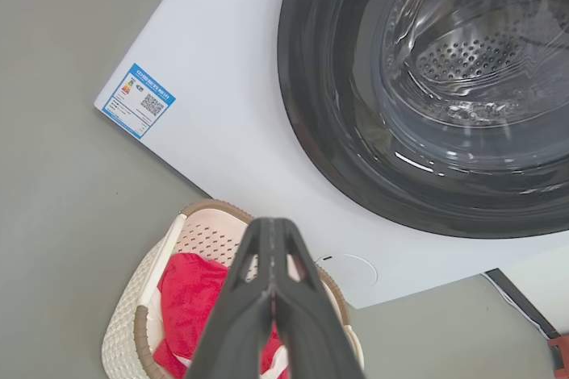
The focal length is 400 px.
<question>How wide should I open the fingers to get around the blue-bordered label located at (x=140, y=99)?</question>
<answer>7.1 centimetres</answer>
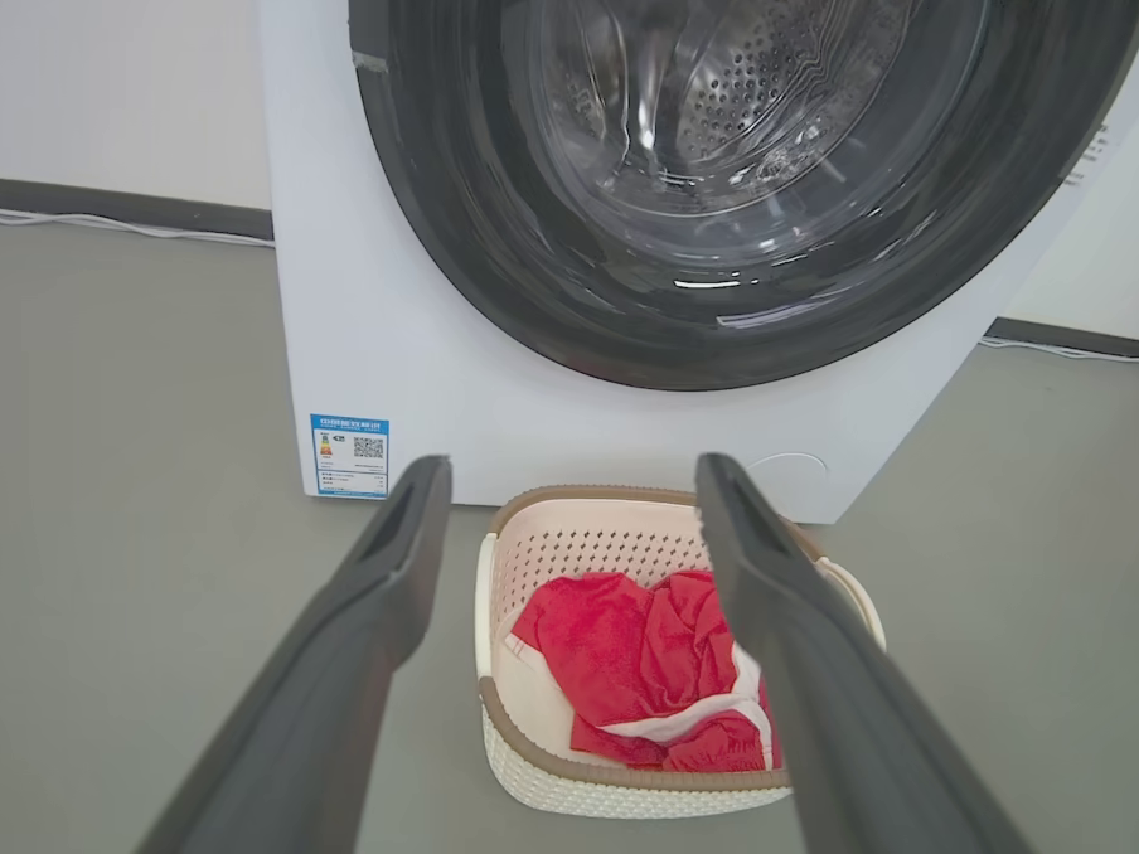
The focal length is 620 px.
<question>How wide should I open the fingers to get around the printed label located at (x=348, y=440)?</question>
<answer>7.1 centimetres</answer>
